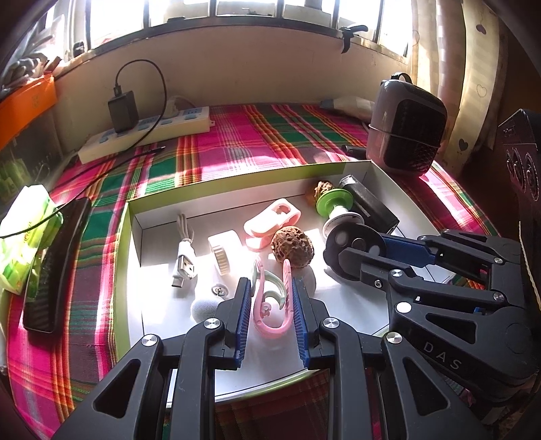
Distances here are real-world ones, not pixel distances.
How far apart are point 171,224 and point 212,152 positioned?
0.409ft

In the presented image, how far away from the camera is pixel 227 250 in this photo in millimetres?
127

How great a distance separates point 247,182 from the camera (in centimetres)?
16.8

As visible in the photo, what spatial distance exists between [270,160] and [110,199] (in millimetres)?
200

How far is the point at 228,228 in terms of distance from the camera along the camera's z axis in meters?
0.17

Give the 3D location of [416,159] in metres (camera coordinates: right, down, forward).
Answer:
(0.200, -0.097, 0.222)

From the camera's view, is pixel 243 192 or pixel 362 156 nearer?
pixel 243 192

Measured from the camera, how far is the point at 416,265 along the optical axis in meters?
0.12

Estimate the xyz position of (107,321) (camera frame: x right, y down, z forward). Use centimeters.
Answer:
(-12.1, 6.8, 10.8)

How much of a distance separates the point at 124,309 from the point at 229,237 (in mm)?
82

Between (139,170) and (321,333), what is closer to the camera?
(321,333)

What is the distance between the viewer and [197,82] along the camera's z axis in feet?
1.10

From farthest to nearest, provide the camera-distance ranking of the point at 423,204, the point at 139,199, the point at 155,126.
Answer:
the point at 155,126
the point at 423,204
the point at 139,199

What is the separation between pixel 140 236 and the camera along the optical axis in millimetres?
151

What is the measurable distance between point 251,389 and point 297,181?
16.7 centimetres

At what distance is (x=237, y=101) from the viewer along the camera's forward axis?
0.40 metres

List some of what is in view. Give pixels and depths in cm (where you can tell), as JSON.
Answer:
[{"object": "dark comb", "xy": [53, 264]}, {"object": "green packet", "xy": [24, 244]}, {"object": "USB cable", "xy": [184, 261]}, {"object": "white shallow box", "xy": [135, 237], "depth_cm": 14.1}, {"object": "white ring", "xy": [222, 250]}, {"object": "pink clip", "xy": [272, 314], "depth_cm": 11.9}]

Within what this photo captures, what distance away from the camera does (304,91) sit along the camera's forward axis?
0.41m
